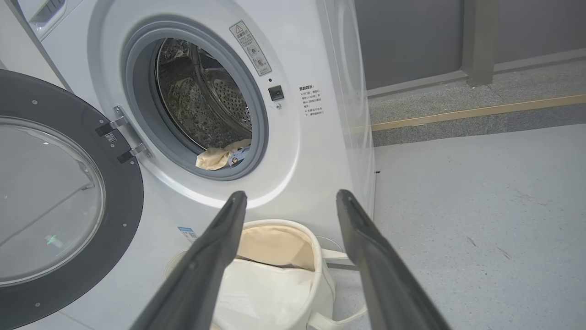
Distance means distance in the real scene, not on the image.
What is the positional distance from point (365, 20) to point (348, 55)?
2.724 ft

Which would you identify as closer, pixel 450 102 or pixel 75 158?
pixel 75 158

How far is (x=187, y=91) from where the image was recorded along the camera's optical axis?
29.57 inches

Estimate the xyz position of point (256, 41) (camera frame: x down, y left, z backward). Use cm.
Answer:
(-19.0, 5.4, -34.4)

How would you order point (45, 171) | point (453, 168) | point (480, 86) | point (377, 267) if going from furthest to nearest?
point (480, 86), point (453, 168), point (45, 171), point (377, 267)

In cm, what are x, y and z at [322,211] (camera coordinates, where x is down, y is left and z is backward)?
(10.0, -6.5, -48.3)

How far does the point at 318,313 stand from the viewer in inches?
13.54

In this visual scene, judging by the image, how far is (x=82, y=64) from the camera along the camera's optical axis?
458 millimetres

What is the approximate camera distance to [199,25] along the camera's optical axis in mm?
357

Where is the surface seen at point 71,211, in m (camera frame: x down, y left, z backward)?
(0.095, 0.455, -0.450)

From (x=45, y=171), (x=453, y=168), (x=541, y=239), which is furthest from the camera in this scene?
(x=453, y=168)

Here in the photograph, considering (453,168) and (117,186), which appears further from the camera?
(453,168)

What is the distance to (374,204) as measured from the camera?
2.510 ft

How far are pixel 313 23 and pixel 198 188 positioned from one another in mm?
490

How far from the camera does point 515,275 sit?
1.548ft

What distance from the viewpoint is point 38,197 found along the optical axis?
0.406 meters

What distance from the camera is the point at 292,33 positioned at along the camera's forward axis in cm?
30.6

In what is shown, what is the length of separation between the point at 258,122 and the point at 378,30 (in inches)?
39.76

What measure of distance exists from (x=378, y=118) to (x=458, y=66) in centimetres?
50.3

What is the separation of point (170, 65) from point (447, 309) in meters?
0.958

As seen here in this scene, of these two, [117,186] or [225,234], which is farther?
[117,186]

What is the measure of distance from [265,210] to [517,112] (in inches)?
39.51

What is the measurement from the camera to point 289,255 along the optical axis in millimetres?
542
